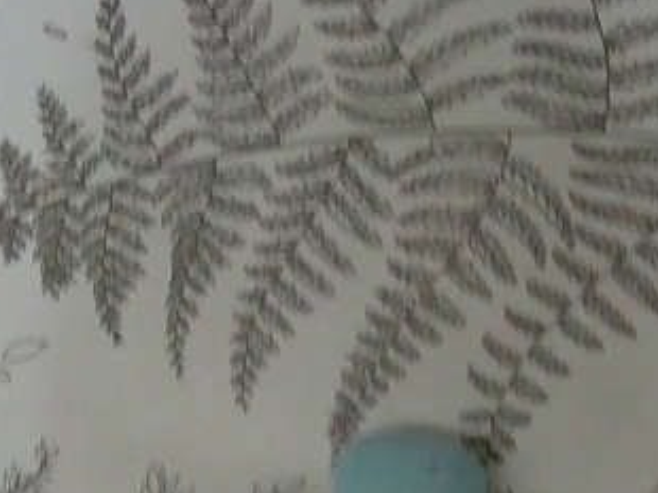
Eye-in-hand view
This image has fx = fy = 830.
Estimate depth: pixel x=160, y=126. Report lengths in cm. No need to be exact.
About 14 centimetres.
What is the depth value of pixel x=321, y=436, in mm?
About 127 millimetres.
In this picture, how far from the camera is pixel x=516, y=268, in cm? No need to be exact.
About 12 centimetres.
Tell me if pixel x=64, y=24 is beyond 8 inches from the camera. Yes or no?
No.
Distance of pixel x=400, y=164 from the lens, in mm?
About 129 millimetres.
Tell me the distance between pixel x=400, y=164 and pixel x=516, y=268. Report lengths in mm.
About 24 millimetres.
